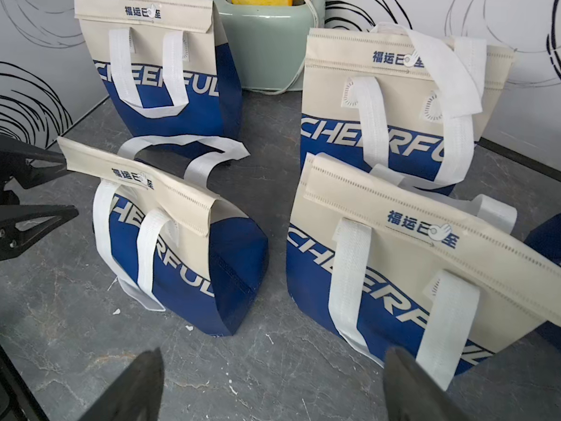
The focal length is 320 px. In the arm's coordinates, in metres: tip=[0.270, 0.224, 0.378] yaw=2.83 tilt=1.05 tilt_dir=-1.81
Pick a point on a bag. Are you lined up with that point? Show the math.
Bag: at (182, 254)
Going straight down, the gripper lands at: (306, 397)
Gap right in the picture ≈ -0.104 m
Gap up in the picture ≈ 0.098 m
Picture right, in the arm's axes = (cos(yaw), sin(yaw)) = (cos(2.83), sin(2.83)) = (-0.952, 0.307)
Picture up, in the arm's axes = (-sin(yaw), cos(yaw)) = (-0.307, -0.952)
Move = gap right × picture right + gap up × picture up = -0.104 × (-0.952, 0.307) + 0.098 × (-0.307, -0.952) = (0.069, -0.125) m
Target = tip + move = (0.270, 0.224) + (0.069, -0.125) = (0.339, 0.099) m
Length of the move = √(0.069² + (-0.125)²) = 0.143 m
Lined up (within 0.02 m)? 0.143 ≥ 0.02, so no
